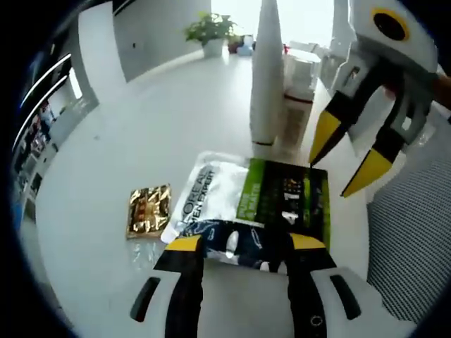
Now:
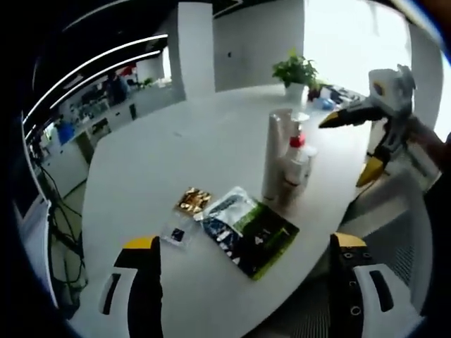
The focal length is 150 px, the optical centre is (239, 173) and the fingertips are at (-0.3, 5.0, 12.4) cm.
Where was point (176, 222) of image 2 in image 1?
[142, 262]
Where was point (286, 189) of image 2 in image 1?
[290, 120]
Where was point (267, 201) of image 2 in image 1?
[264, 149]
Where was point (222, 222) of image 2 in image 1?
[212, 221]
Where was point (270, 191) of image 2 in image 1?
[269, 131]
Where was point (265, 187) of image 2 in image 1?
[260, 128]
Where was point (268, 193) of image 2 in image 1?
[266, 136]
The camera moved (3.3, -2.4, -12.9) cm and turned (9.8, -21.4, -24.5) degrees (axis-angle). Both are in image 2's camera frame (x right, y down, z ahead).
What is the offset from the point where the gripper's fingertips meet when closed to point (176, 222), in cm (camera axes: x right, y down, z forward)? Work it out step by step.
In image 1: (142, 262)
Lens distortion: noticeable, but triangulation still works here
Corrected for the turn = (142, 262) rotated by (-9.8, 21.4, 24.5) degrees = (174, 244)
Parallax in y = 244 - 222 = 22 px
Pixels from centre = 244 - 173 = 71 px
Depth = (focal length * move down - pixels from centre * move ahead) / parallax = (150 * (-2.4) - 71 * (-12.9)) / 22 = (-360 - (-915.9)) / 22 = 555.9 / 22 = 25.3 cm
Right of the camera: about -11.7 cm
Down from the camera: about 9.2 cm
From the fingertips = (right, down, depth) - fingertips = (-11.7, 9.2, 25.3) - (-0.3, 5.0, 12.4) = (-11.4, 4.2, 12.9) cm
Between the fingers? no
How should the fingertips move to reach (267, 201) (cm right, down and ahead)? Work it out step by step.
In image 1: (264, 149)
Lens distortion: small
Corrected for the turn = (264, 149) rotated by (-9.8, 21.4, 24.5) degrees = (330, 200)
Parallax in x = 330 - 267 = 63 px
Pixels from centre = 330 - 239 = 91 px
Depth = (focal length * move right - pixels from centre * move ahead) / parallax = (150 * 3.3 - 91 * (-12.9)) / 63 = (495 - (-1173.9)) / 63 = 1668.9 / 63 = 26.5 cm
Right of the camera = (x - centre x) * depth / focal length = (267 - 239) * 26.5 / 150 = 4.9 cm
Down from the camera = (y - centre y) * depth / focal length = (201 - 173) * 26.5 / 150 = 4.9 cm
From the fingertips = (right, down, depth) - fingertips = (4.9, 4.9, 26.5) - (-0.3, 5.0, 12.4) = (5.2, -0.1, 14.1) cm
Between the fingers? no
